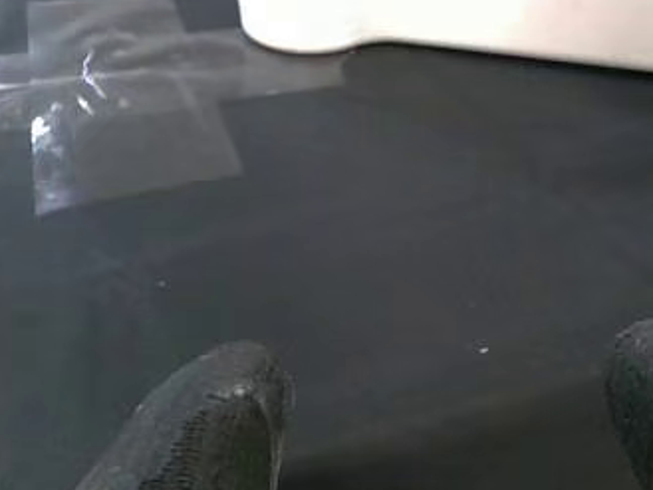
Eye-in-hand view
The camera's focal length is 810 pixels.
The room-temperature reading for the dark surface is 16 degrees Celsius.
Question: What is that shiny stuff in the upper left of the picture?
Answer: It looks like overlapping strips of clear tape stuck to the dark surface.

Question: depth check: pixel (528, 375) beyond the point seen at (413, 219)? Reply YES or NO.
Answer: NO.

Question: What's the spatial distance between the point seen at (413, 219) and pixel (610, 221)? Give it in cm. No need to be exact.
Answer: 6 cm.

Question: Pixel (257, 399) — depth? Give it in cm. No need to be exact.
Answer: 9 cm.

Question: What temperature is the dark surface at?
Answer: The dark surface is at 16 degrees Celsius.

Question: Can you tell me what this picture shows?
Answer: Two dark, textured gripper fingers are spread over a dark surface with clear tape at the upper left and part of a smooth, whitish object along the top right.

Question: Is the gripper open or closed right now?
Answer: The gripper is open, with its two fingers spread well apart.

